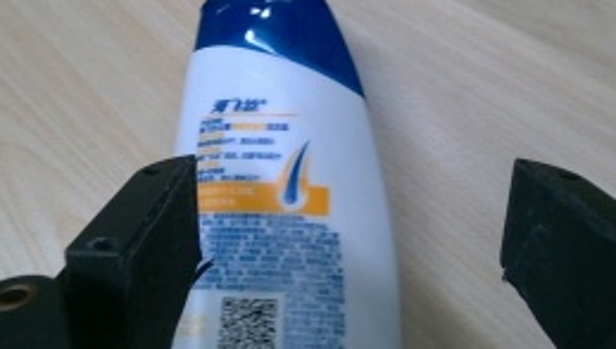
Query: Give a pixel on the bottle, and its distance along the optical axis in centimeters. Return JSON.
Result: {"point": [286, 162], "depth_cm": 13}
